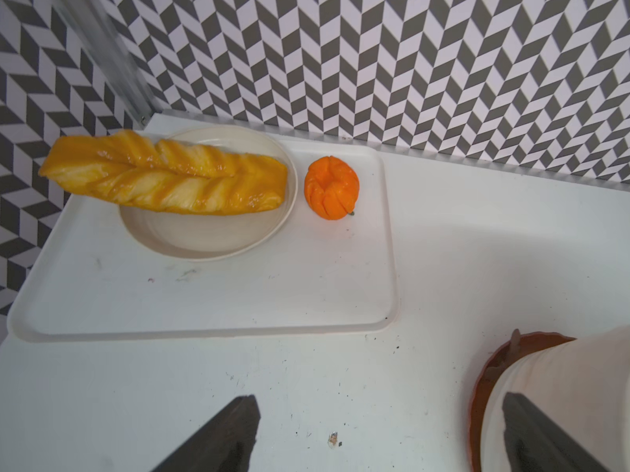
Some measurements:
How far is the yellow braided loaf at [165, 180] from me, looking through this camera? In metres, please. 0.311
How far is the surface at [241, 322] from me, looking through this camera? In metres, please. 0.300
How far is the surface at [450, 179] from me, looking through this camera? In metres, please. 0.389
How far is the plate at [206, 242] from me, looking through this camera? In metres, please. 0.336
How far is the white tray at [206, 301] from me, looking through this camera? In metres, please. 0.314
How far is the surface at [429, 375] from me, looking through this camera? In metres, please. 0.261
